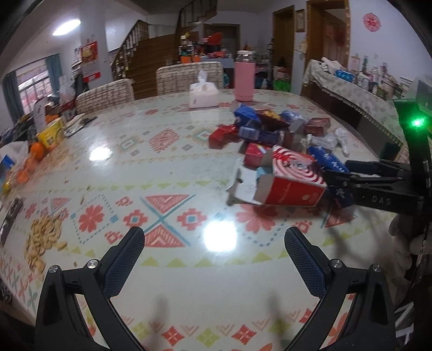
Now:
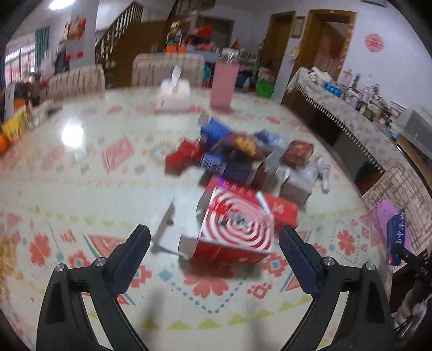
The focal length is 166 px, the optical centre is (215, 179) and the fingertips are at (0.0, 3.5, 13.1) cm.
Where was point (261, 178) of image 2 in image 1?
[288, 140]
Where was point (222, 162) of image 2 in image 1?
[256, 131]
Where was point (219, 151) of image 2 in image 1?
[252, 126]
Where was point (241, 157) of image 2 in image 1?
[270, 127]
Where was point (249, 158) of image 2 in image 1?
[276, 124]
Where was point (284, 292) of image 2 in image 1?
[324, 229]
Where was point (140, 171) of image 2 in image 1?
[187, 148]
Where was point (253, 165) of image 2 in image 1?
[280, 132]
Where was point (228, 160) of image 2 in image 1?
[260, 129]
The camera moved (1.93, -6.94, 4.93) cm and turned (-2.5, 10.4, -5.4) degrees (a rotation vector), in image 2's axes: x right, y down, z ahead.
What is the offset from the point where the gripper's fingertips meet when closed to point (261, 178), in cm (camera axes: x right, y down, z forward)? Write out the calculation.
Same point in image 1: (288, 140)
Lens distortion: too large to triangulate
Depth ≈ 23.2 cm
Right of the camera ≈ 6.6 cm
Down from the camera ≈ -0.2 cm
From the fingertips = (right, down, depth) - fingertips = (6.6, -0.2, 23.2) - (0.0, 3.5, 13.1) = (6.6, -3.7, 10.1) cm
Would closing now pinch that exact spot? no
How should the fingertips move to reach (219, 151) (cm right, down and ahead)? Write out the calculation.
Same point in image 1: (252, 126)
Lens distortion: too large to triangulate
Depth ≈ 28.5 cm
Right of the camera = (x - centre x) * depth / focal length = (219 - 215) * 28.5 / 166 = 0.7 cm
Down from the camera = (y - centre y) * depth / focal length = (151 - 179) * 28.5 / 166 = -4.8 cm
From the fingertips = (right, down, depth) - fingertips = (0.7, -4.8, 28.5) - (0.0, 3.5, 13.1) = (0.7, -8.3, 15.4) cm
Would closing now pinch that exact spot? no
